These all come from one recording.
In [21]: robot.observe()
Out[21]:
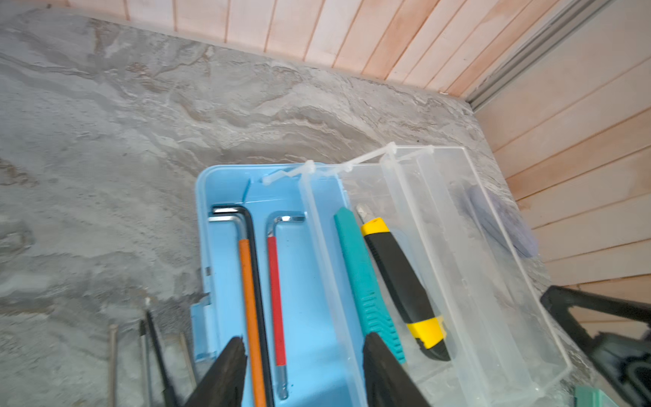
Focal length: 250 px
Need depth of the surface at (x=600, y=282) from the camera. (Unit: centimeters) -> Approximately 53.0 cm
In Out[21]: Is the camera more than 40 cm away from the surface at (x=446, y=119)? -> Yes
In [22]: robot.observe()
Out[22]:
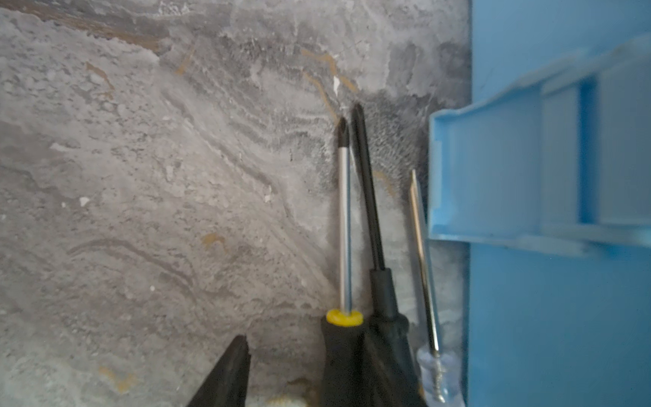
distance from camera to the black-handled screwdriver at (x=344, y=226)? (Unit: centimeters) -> Approximately 10.8 cm
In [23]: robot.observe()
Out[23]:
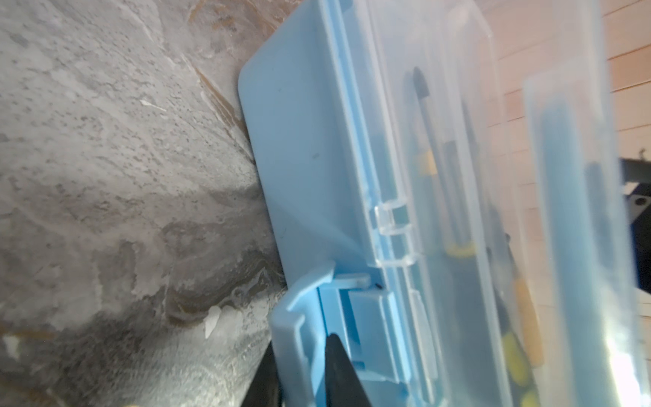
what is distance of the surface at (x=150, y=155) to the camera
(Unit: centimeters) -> Approximately 10.1 cm
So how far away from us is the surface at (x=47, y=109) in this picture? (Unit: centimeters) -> Approximately 7.9 cm
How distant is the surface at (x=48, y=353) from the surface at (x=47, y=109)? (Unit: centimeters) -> Approximately 7.6 cm
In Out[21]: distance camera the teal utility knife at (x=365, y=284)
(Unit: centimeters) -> Approximately 24.1 cm
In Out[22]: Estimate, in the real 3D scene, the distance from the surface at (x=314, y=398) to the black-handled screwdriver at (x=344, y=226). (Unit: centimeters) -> Approximately 6.9 cm
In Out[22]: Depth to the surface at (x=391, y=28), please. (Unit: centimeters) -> Approximately 11.6 cm
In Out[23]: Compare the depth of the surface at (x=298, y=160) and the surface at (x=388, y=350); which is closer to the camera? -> The surface at (x=388, y=350)
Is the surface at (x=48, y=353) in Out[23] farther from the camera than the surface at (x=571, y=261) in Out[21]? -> No
